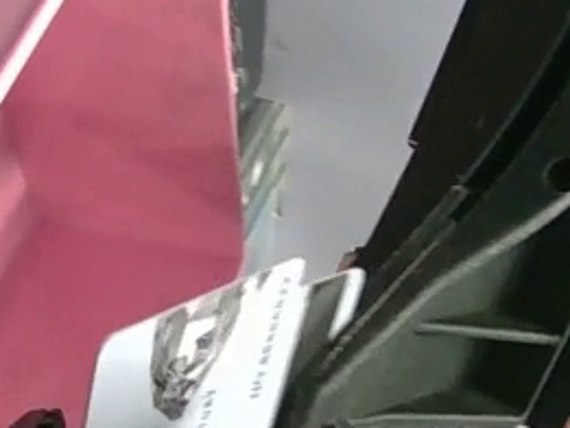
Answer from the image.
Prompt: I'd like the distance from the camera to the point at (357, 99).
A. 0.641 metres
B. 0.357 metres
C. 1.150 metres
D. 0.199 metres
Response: A

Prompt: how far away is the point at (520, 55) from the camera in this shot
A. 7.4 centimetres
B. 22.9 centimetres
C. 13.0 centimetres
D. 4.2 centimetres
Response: B

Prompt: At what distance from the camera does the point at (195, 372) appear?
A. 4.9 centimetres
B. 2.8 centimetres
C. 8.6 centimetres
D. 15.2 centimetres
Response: D

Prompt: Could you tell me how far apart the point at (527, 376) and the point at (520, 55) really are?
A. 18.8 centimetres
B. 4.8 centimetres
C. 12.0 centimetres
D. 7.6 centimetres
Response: D

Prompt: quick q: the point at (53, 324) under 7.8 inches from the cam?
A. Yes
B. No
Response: B

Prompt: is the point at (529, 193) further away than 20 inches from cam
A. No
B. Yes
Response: A

